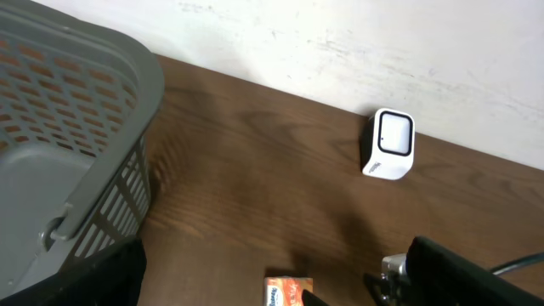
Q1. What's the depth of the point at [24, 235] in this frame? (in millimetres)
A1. That's 395 millimetres.

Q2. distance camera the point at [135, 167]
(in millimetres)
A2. Estimated at 314 millimetres.

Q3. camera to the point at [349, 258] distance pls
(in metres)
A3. Around 0.478 metres.

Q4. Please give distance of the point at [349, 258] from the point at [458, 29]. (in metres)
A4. Estimated: 0.420 metres.

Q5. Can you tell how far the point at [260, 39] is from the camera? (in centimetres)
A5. Depth: 53.5 centimetres.

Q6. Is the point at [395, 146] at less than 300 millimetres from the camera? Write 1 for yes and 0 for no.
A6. 0

